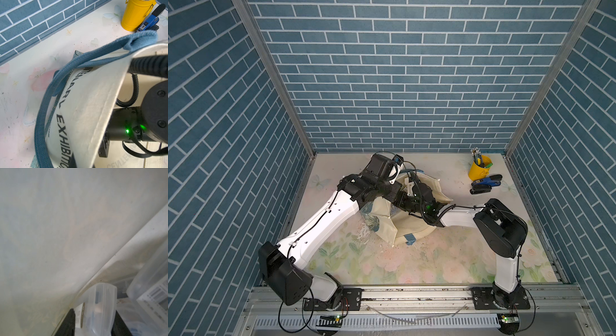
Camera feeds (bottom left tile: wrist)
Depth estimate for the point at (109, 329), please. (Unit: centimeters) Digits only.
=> 8.0
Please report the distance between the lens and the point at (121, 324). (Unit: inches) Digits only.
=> 2.7
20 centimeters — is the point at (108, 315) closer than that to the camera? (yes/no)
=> Yes.
